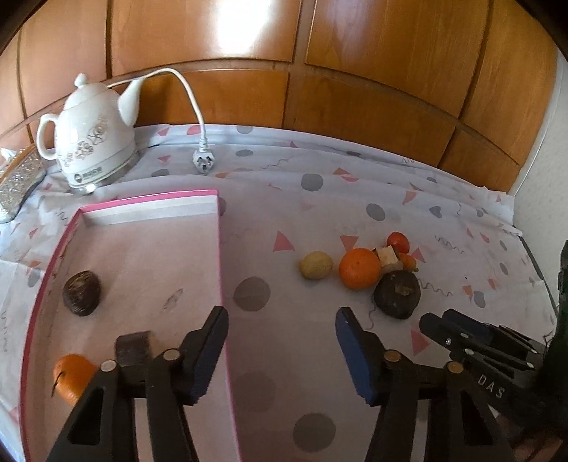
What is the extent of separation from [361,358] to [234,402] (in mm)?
103

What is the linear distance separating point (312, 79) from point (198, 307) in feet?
1.33

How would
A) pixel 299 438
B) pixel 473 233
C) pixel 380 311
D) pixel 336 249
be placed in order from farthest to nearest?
1. pixel 473 233
2. pixel 336 249
3. pixel 380 311
4. pixel 299 438

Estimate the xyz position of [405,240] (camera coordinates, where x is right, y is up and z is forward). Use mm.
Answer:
(147, -9, 245)

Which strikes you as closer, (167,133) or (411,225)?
(411,225)

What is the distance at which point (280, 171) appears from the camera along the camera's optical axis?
0.31m

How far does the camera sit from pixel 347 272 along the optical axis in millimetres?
195

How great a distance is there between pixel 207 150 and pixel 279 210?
149 mm

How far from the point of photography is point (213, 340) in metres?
0.09

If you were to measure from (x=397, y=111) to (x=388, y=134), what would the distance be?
57 millimetres

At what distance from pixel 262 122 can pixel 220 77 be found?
12.5cm

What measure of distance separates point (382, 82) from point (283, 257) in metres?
0.39

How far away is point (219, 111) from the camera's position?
15.00 inches

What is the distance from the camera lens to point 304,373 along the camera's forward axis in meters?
0.14

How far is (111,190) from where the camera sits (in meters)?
0.25

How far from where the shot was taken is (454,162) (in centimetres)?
44.1

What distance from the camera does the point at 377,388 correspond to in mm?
57

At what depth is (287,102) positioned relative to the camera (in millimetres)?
380

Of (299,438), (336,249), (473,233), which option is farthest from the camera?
(473,233)

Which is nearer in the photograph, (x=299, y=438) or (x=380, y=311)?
(x=299, y=438)

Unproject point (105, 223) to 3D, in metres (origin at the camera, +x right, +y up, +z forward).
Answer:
(-0.215, 0.014, 0.211)

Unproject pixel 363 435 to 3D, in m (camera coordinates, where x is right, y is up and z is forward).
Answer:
(0.060, -0.147, 0.106)

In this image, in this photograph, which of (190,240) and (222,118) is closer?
(190,240)
